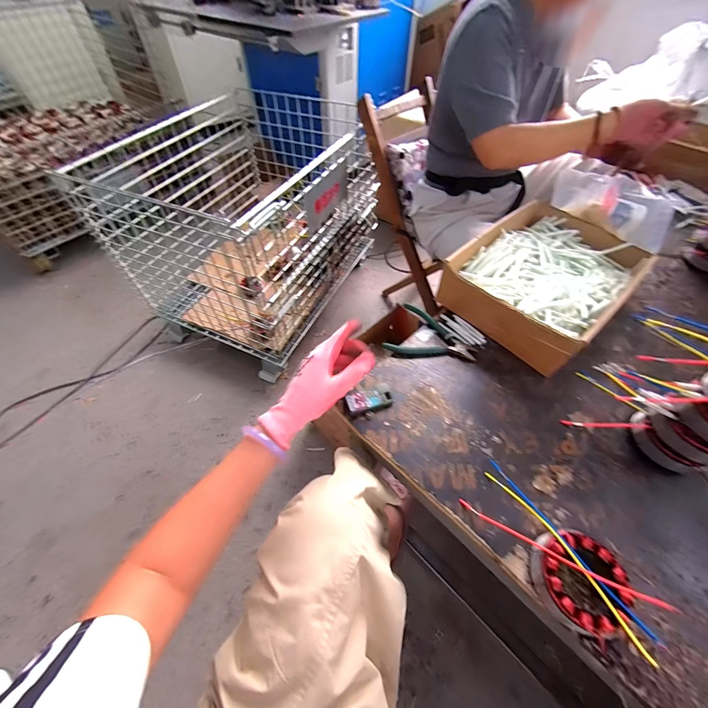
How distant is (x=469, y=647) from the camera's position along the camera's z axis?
708 millimetres

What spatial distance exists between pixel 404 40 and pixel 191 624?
8.181 ft

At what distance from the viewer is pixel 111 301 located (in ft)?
4.529

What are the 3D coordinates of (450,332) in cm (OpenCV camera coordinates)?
(16.7, -3.7, 53.9)

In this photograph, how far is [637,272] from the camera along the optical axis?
0.545 m

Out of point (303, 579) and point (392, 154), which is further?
point (392, 154)

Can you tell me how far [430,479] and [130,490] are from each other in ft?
3.151

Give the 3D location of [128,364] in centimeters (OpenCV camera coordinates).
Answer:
(-85.8, 4.0, 119.2)

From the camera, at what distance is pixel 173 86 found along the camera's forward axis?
1.775 m

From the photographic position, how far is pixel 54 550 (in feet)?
2.741

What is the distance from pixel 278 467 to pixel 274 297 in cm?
51.0

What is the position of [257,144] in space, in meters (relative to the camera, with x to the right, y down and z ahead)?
(-0.407, -0.887, 1.325)

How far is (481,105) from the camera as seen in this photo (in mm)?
679

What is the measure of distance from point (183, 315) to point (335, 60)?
1.286 meters

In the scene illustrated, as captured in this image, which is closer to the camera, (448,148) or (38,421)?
(448,148)

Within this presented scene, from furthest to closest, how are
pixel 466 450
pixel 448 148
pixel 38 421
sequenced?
pixel 38 421 → pixel 448 148 → pixel 466 450

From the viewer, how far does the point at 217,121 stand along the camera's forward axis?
44.70 inches

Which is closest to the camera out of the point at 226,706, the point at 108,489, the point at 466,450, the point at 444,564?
the point at 226,706

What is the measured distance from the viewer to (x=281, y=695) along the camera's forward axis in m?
0.291

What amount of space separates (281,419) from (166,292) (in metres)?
1.044

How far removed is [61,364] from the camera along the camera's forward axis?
1.227 meters

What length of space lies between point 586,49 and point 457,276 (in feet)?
4.089

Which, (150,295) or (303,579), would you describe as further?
(150,295)
